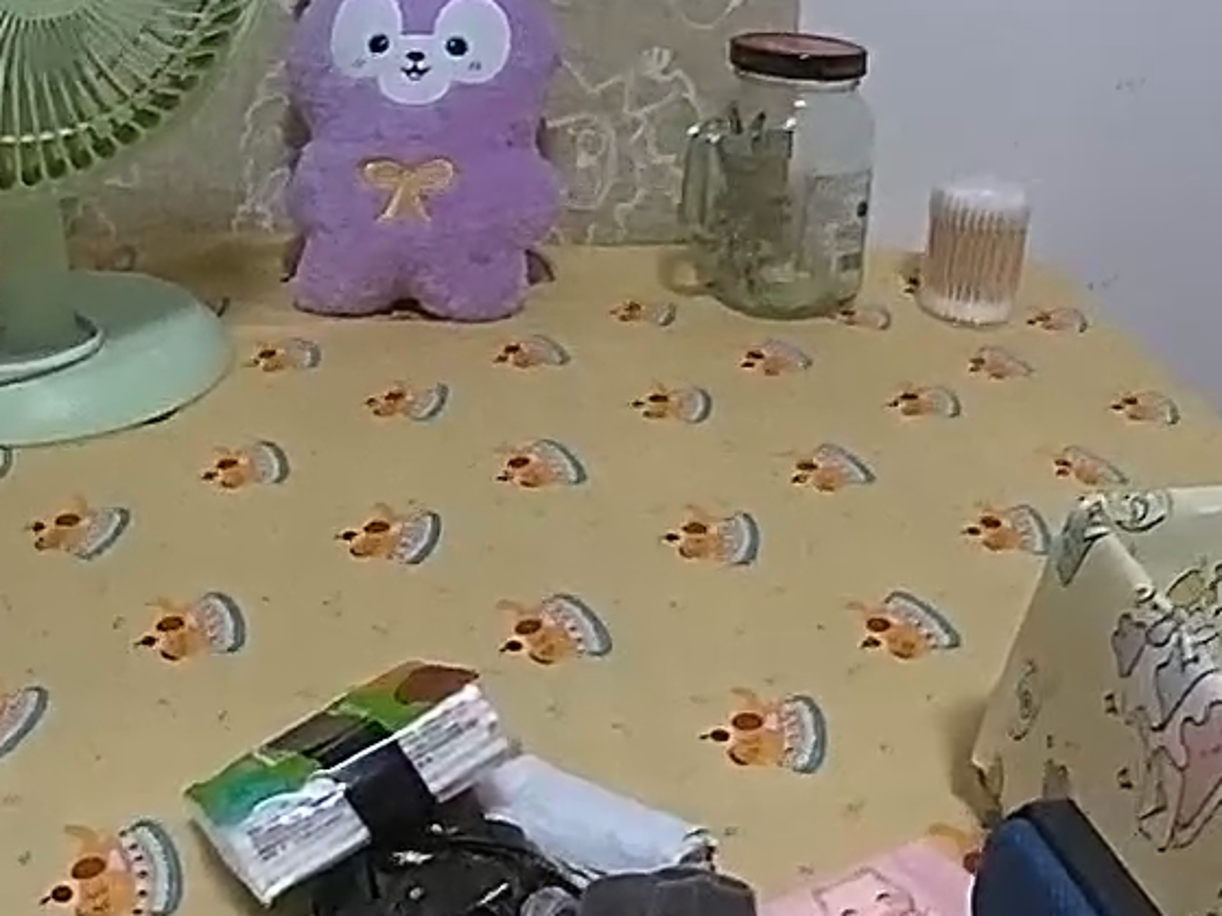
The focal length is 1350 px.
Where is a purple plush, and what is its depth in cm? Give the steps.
Position in the image: (429, 119)
Edges: (291, 109), (547, 109)
Apparent size = 547 - 291 = 256 px
Real size ≈ 13.4 cm
Depth = focal length × real size / apparent size = 1350 × 13.4 / 256 = 70.7 cm
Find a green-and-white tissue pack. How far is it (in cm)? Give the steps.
Position in the image: (353, 774)
Edges: (221, 856), (488, 699)
Apparent size = √((488 - 221)² + (856 - 699)²) = 310 px
Real size ≈ 7.4 cm
Depth = focal length × real size / apparent size = 1350 × 7.4 / 310 = 32.2 cm
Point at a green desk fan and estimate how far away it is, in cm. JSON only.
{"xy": [14, 31], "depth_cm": 45.7}
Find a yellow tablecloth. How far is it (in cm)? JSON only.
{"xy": [440, 490], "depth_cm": 52.9}
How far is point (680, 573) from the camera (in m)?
0.476
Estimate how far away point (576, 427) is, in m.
0.580
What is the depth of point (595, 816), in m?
0.328
